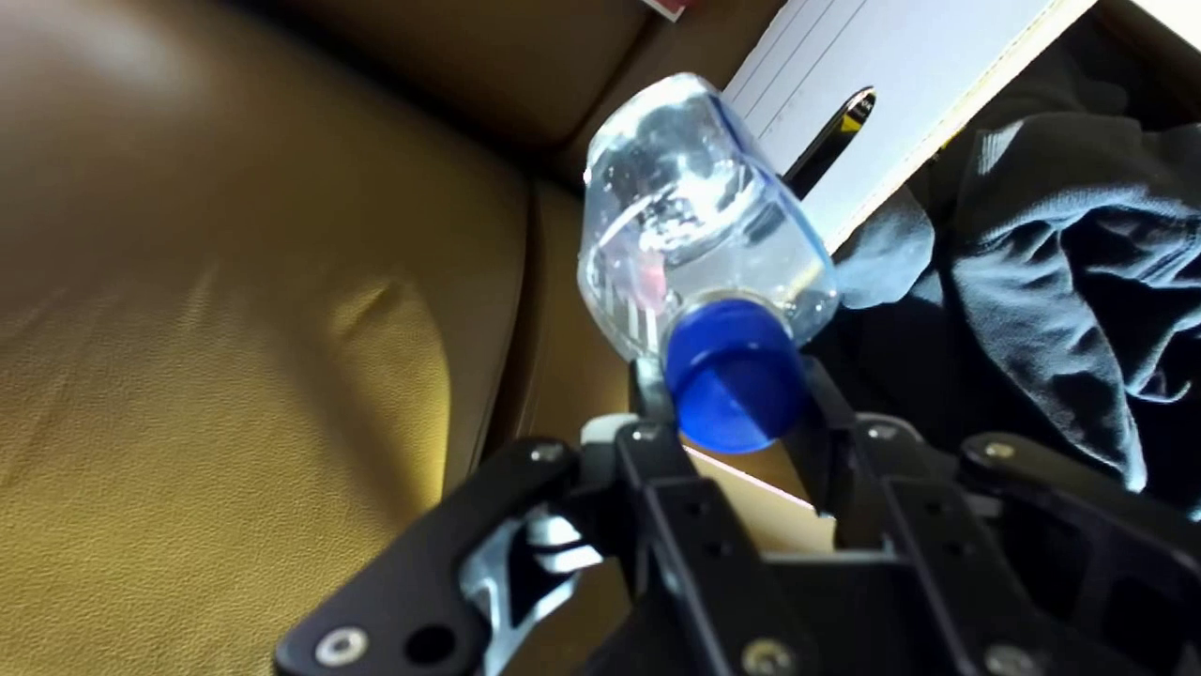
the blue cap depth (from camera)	14.7 cm
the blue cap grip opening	2.9 cm
